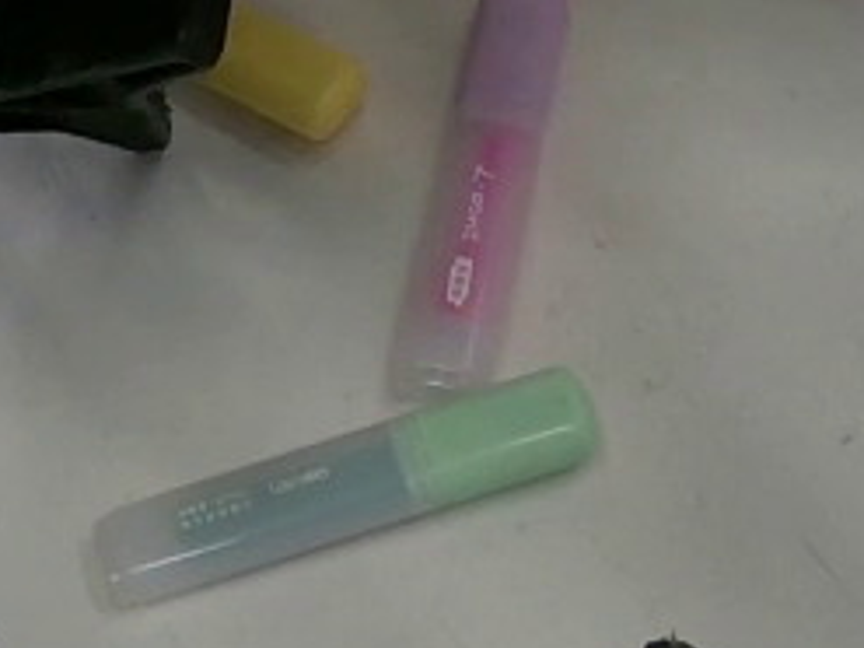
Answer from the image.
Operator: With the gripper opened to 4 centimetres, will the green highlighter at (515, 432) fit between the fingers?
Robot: yes
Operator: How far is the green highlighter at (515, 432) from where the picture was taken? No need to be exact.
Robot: 31 centimetres
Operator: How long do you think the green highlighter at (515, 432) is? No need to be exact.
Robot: 12 centimetres
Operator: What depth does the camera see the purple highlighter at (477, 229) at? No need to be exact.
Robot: 33 centimetres
